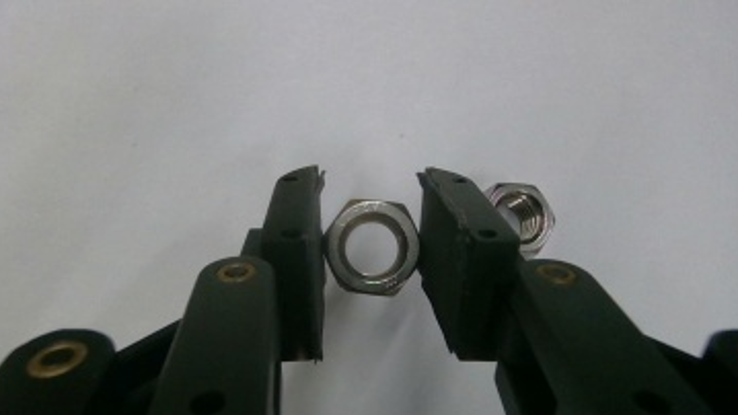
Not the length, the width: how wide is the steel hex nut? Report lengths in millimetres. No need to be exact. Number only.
19
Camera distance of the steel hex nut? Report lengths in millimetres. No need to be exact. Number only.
94
